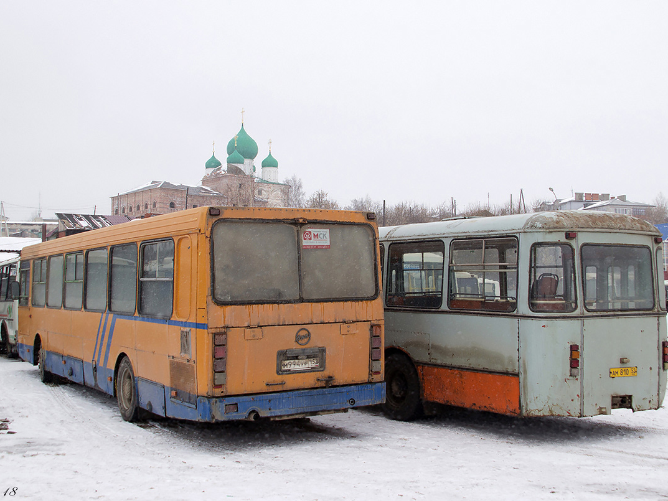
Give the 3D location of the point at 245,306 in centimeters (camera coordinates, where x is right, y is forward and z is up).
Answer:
(-95, 760, -60)

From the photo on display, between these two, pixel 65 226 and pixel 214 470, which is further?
pixel 65 226

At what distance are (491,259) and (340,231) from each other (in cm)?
189

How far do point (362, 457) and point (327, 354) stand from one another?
1325 mm

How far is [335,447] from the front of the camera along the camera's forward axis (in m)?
7.84

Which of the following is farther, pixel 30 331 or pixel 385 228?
pixel 30 331

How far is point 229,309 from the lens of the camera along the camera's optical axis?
748cm

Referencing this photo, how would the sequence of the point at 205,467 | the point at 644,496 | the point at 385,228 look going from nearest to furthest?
the point at 644,496
the point at 205,467
the point at 385,228

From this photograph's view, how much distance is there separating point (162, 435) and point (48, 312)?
6048 millimetres

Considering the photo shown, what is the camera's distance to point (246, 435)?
8637 mm

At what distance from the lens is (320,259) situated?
27.0ft

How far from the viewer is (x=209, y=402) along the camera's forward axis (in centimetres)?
736

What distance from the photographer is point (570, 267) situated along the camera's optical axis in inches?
318

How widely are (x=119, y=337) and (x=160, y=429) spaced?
1547 mm

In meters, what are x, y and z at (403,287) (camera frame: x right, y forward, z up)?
(0.99, 10.11, -0.53)

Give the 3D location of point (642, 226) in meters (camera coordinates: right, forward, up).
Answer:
(3.78, 8.63, 0.29)

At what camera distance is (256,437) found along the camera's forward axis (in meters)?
8.53

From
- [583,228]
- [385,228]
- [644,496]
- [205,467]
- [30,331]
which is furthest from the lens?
[30,331]

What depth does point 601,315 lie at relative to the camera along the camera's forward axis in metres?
8.11

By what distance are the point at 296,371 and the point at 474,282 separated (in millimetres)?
2589

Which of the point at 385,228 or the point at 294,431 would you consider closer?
the point at 294,431

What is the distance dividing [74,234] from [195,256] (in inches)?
226

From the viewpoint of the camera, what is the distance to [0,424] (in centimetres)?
912
